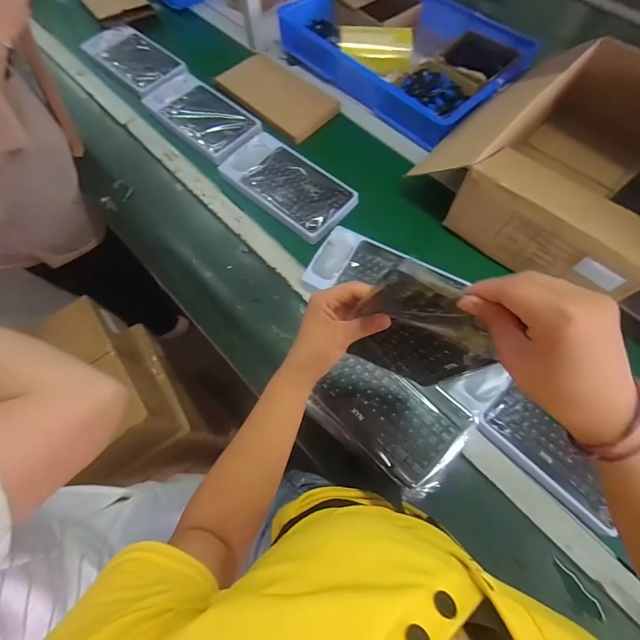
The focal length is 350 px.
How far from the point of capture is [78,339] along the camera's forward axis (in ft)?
2.530

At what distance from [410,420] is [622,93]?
978 millimetres

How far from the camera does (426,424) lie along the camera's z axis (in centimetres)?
53.3

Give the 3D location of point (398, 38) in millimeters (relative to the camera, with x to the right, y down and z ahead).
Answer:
(215, -772, 947)

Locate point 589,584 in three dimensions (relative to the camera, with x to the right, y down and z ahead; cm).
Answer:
(42.1, 41.4, 54.0)

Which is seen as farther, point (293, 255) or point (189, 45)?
point (189, 45)

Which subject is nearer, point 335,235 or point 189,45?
point 335,235

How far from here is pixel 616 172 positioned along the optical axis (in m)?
0.841

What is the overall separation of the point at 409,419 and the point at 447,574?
0.354m

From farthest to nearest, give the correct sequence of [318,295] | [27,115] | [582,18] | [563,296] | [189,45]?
[582,18], [189,45], [27,115], [318,295], [563,296]

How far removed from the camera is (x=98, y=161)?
3.211ft

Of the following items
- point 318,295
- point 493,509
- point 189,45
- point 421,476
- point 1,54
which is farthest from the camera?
point 189,45

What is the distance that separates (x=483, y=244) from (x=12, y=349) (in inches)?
31.05

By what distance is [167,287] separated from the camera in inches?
30.15

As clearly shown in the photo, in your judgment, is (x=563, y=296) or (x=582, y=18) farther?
(x=582, y=18)

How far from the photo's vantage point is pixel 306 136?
958 mm

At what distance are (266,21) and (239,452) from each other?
1300mm

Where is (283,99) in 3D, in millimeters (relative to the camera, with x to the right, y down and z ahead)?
(-106, -634, 990)

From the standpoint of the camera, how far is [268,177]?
87.1 centimetres

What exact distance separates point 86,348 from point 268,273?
0.432 meters

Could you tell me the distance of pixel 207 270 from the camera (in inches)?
30.61

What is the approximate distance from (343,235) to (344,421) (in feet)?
1.366

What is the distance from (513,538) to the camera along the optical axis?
0.565 meters
